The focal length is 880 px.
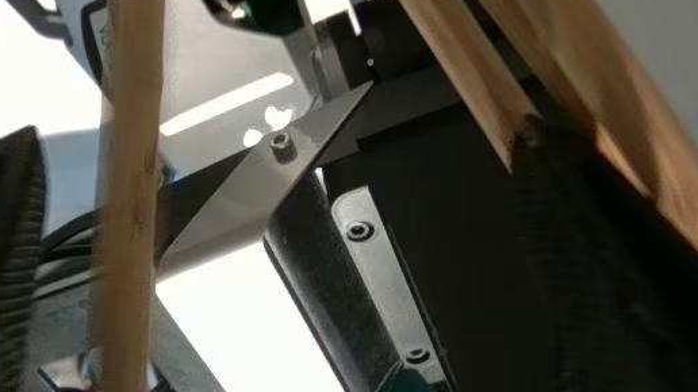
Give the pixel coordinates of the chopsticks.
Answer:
(133, 108)

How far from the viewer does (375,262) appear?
378 millimetres

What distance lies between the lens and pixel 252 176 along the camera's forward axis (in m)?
0.373

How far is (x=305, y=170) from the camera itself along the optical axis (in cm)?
36.5

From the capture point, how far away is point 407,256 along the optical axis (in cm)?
33.4
